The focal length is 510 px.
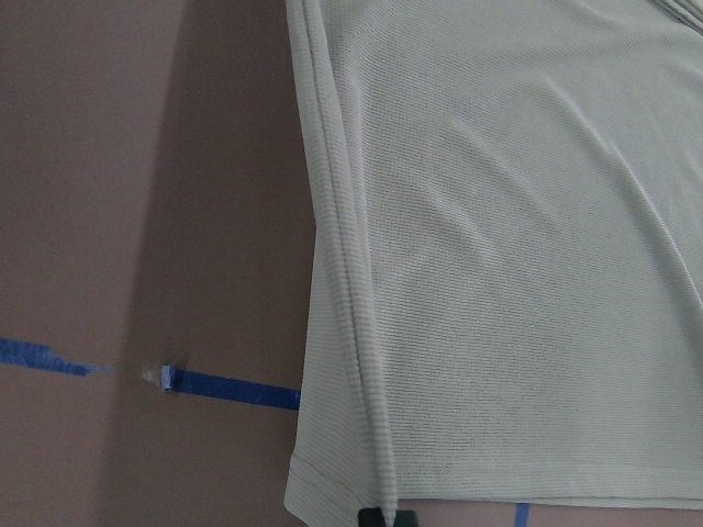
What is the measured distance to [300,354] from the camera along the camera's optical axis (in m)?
0.261

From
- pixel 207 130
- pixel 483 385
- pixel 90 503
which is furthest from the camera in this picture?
pixel 483 385

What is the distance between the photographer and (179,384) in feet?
0.770

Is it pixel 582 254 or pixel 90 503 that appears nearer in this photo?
pixel 90 503

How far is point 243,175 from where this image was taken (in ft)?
0.840

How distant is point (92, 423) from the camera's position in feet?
0.716

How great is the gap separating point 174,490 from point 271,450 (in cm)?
4.7

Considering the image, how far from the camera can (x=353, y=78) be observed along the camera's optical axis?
0.927ft

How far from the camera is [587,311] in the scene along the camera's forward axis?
347 millimetres

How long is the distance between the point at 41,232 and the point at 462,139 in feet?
0.753

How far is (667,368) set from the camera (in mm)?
378

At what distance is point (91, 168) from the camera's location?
22.7 cm

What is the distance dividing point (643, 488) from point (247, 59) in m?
0.378

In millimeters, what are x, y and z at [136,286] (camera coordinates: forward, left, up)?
(231, 97, -9)

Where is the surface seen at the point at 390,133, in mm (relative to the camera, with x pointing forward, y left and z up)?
(291, -22, 76)

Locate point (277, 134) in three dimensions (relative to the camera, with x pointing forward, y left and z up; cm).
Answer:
(26.5, 3.9, 6.8)

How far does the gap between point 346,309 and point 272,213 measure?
4.13 inches

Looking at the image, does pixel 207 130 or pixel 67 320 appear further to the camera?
pixel 207 130

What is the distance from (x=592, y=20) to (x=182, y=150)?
0.310 metres

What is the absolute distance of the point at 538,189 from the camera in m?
0.336

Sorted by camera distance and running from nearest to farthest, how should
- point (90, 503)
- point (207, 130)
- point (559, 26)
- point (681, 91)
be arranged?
point (90, 503), point (207, 130), point (559, 26), point (681, 91)

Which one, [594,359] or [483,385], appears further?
[594,359]

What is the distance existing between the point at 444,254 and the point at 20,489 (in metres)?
0.231
